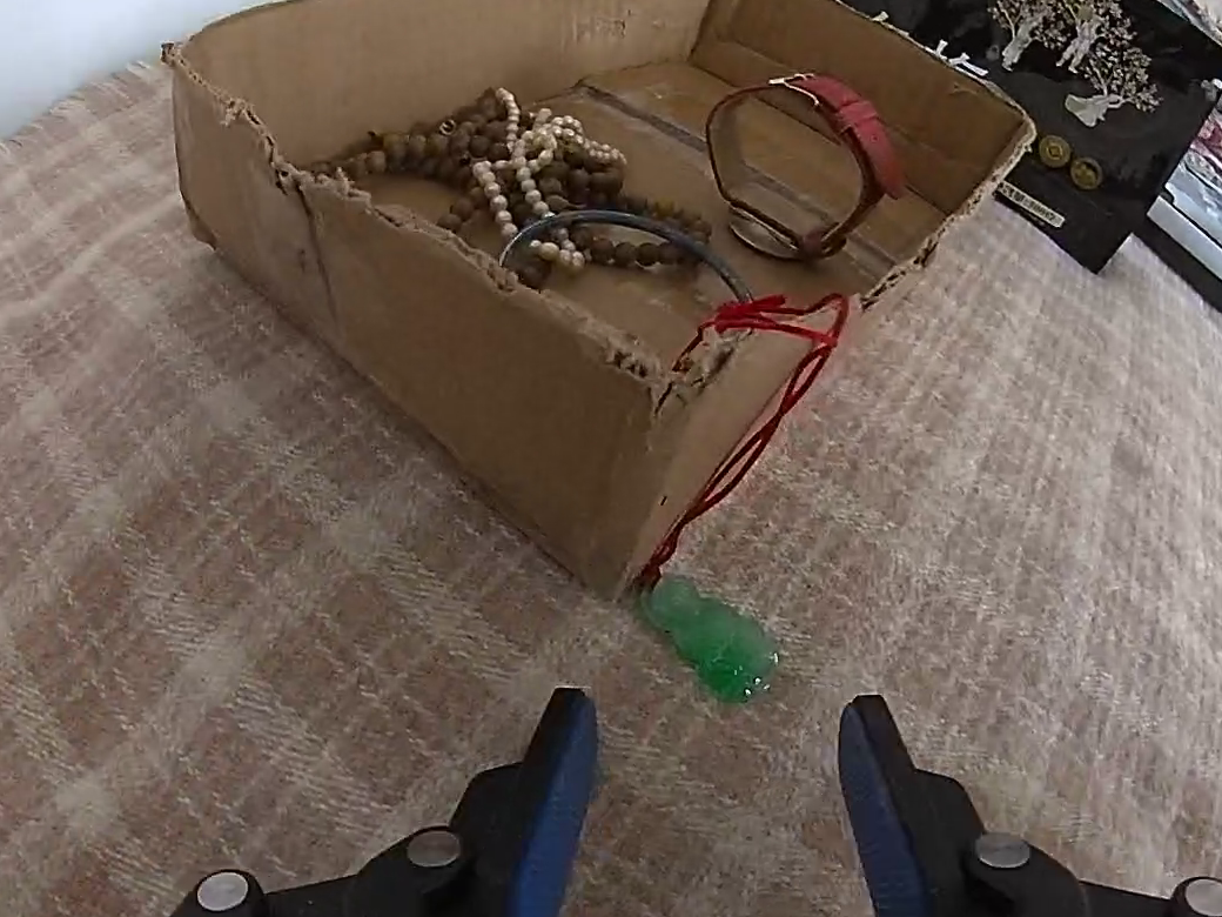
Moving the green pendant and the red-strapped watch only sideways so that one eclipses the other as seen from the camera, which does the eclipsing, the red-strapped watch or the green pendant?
The green pendant
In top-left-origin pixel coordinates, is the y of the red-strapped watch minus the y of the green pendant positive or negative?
Negative
